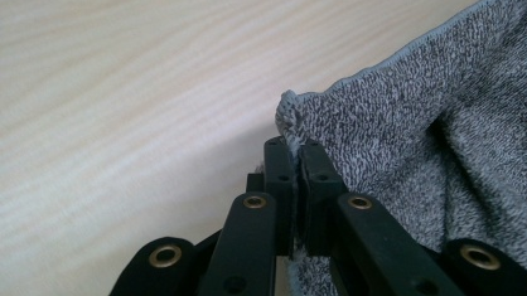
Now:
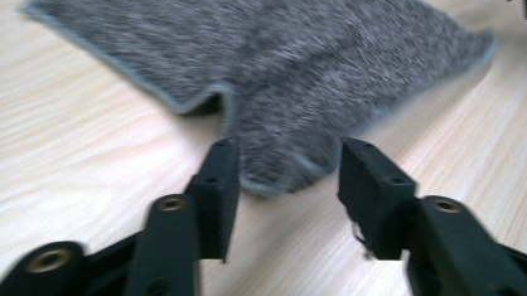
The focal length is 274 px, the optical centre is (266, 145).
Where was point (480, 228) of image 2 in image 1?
on the gripper
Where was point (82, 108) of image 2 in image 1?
[75, 194]
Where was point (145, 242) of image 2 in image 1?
on the gripper
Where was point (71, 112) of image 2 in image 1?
[62, 199]
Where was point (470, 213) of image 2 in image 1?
on the gripper
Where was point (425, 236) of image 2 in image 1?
on the gripper
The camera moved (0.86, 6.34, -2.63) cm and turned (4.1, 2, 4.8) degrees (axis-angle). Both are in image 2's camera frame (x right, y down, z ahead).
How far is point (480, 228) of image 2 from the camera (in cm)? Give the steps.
Match in image 1: it moves with the camera, so can't triangulate
Estimated depth ≈ 6.0 cm
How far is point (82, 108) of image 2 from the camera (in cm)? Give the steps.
Match in image 1: (75, 194)
Lens distortion: small
Corrected for the turn = (75, 194) rotated by (-4.1, -2, -4.8) degrees = (63, 233)
Disparity in y = 233 - 108 = 125 px
Pixels from centre = 233 - 145 = 88 px
Depth = (focal length · move down - pixels from centre · move ahead) / disparity = (274 · 6.34 - 88 · (-2.63)) / 125 = (1737.16 - (-231.44)) / 125 = 1968.6 / 125 = 15.7 cm
